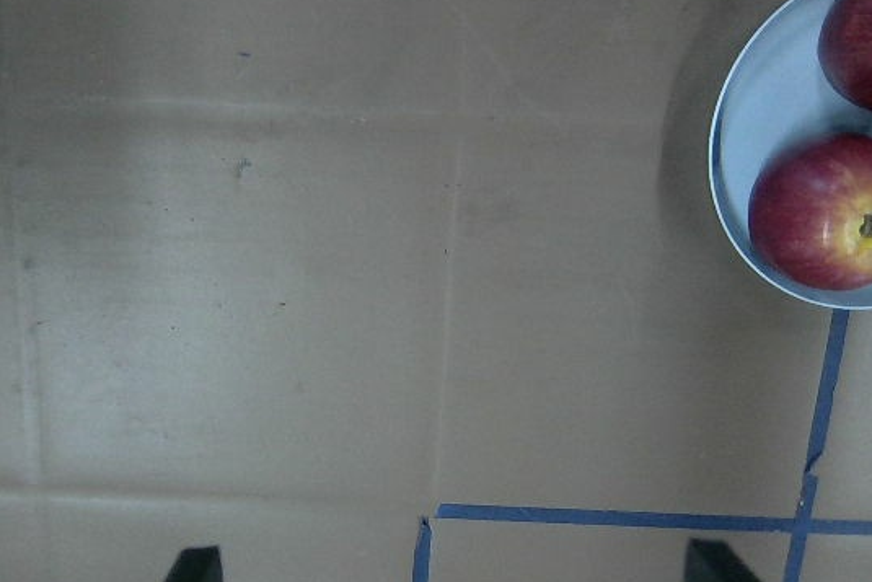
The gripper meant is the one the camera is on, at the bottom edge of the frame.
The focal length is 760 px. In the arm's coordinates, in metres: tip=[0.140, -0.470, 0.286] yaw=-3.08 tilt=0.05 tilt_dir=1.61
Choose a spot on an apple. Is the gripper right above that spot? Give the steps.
Apple: pixel (830, 206)
Going straight down, the gripper lands at: (417, 314)
Error right in the image ≈ 0.195 m
Error up in the image ≈ 0.062 m
Image right, in the arm's axes = (cos(yaw), sin(yaw)) = (cos(-3.08), sin(-3.08)) = (-0.998, -0.062)
Image up, in the arm's axes = (-sin(yaw), cos(yaw)) = (0.062, -0.998)
Move = error right × image right + error up × image up = 0.195 × (-0.998, -0.062) + 0.062 × (0.062, -0.998) = (-0.191, -0.074) m
Goal = tip + move = (0.140, -0.470) + (-0.191, -0.074) = (-0.051, -0.544) m
Distance to move = √((-0.191)² + (-0.074)²) = 0.205 m
Lined up (within 0.02 m)? 0.205 ≥ 0.02, so no
